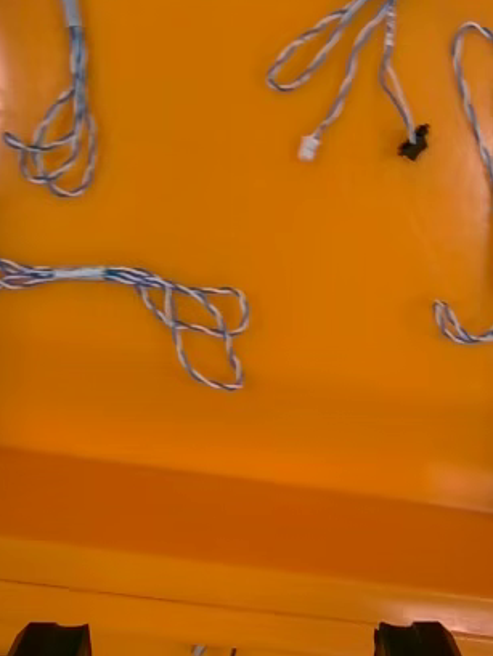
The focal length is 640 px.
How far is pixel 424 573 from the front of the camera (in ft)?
0.74

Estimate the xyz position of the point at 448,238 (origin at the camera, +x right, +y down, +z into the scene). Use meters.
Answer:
(0.082, -0.036, 0.259)

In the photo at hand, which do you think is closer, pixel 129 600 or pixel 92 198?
pixel 129 600

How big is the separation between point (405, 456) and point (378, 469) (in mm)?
13

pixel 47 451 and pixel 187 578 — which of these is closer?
pixel 187 578

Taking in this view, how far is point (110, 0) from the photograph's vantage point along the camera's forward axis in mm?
237

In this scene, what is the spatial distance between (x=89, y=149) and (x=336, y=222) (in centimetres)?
10.1

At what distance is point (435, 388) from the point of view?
0.885 ft

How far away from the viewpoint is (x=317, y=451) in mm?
271

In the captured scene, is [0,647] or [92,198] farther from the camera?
[0,647]

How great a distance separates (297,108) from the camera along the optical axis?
24.7cm

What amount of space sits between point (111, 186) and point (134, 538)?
0.13 meters

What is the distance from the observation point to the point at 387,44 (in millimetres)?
243

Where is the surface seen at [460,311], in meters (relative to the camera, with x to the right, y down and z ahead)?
(0.089, -0.007, 0.265)

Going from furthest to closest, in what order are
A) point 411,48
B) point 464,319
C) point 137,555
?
1. point 464,319
2. point 411,48
3. point 137,555

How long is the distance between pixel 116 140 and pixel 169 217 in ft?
0.12

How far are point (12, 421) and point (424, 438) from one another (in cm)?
17.4

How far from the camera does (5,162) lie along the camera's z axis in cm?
24.4

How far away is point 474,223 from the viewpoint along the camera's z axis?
0.26 metres

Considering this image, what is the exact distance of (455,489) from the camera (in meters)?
0.28

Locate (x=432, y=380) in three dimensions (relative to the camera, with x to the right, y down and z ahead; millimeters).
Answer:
(79, 22, 269)

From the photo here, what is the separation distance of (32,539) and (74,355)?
79mm

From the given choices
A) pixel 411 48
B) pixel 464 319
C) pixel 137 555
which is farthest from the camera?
pixel 464 319
